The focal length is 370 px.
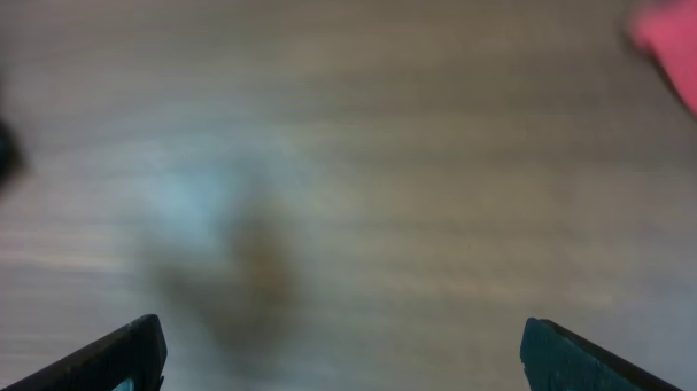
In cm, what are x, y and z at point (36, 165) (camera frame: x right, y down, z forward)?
(-37.2, -3.6, 44.2)

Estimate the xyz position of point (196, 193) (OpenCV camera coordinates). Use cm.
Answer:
(-14.9, -0.2, 36.6)

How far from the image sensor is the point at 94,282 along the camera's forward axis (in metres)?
0.375

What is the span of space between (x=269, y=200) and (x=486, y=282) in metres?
0.196

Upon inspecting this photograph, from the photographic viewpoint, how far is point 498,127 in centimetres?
29.8

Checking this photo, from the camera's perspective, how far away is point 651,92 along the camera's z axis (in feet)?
0.896

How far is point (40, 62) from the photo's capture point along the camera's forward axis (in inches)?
19.26

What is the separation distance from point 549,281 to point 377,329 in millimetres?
130

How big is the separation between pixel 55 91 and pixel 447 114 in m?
0.480

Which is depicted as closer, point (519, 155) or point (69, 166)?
point (519, 155)

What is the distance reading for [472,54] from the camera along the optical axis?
320 millimetres

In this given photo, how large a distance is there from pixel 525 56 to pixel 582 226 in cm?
14.6

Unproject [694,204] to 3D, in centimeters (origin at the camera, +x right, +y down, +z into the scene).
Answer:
(23.5, 0.6, 24.9)

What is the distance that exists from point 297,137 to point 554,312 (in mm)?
252

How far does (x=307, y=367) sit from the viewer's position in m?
0.294

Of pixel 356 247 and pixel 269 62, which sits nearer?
pixel 356 247

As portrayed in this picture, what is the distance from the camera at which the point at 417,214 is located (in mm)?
300

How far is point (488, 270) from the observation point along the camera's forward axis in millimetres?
275

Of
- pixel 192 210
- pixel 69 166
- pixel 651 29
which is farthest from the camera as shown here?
pixel 69 166

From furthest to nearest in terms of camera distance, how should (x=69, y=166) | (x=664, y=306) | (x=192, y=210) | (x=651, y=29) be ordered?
1. (x=69, y=166)
2. (x=192, y=210)
3. (x=651, y=29)
4. (x=664, y=306)

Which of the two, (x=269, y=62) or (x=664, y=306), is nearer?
(x=664, y=306)

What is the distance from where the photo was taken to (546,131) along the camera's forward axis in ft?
0.944

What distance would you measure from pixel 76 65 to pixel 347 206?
1.344 feet
